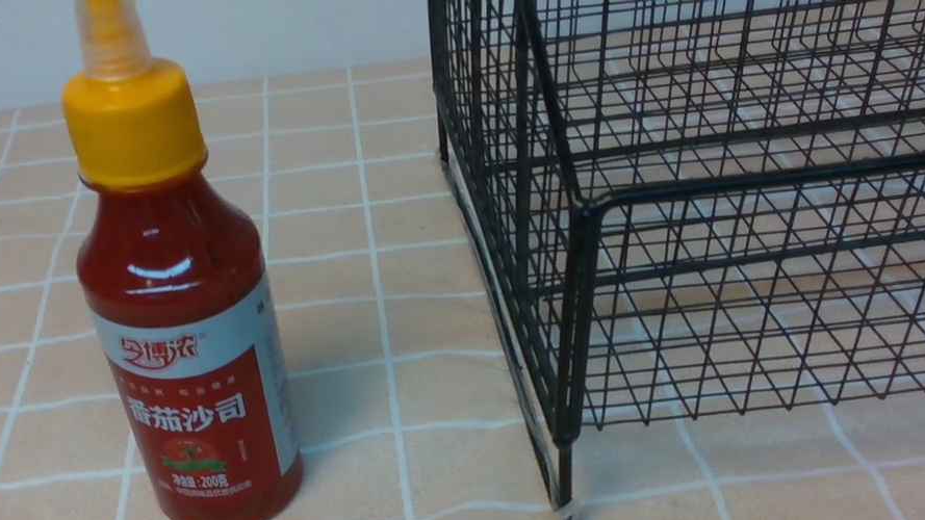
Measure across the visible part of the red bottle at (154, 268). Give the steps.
Actual size ≈ 4.9 cm
Endpoints: (84, 292), (258, 233)
Size in pixels = √((258 - 84)² + (292 - 233)²) = 184 px
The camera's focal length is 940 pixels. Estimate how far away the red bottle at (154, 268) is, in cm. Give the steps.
Depth = focal length · actual size / size in pixels = 940 · 4.9 / 184 = 25.0 cm
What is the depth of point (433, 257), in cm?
41.1
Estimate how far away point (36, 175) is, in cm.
49.8
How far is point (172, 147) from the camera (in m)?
0.228
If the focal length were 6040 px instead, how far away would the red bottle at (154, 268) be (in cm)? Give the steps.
Depth = focal length · actual size / size in pixels = 6040 · 4.9 / 184 = 160.8 cm
